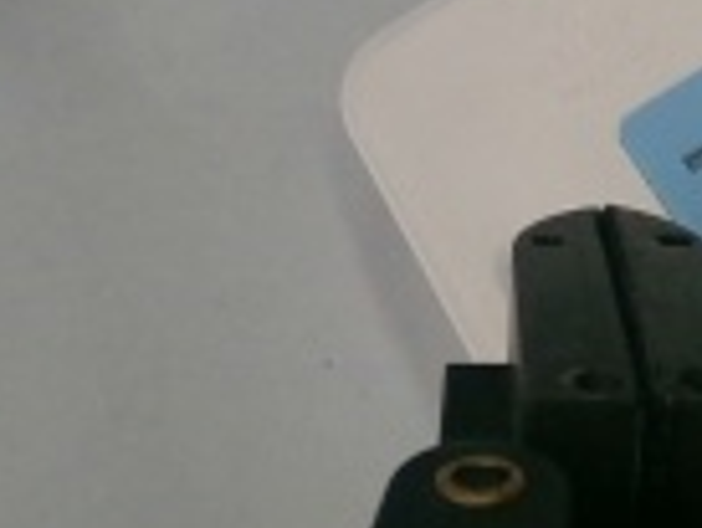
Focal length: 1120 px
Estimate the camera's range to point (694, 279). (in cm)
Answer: 8.3
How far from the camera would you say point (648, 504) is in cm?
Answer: 7.1
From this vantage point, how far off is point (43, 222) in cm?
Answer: 21.1
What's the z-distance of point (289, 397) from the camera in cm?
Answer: 18.3
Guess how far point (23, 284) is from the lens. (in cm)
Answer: 20.8
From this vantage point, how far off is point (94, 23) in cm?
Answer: 22.2
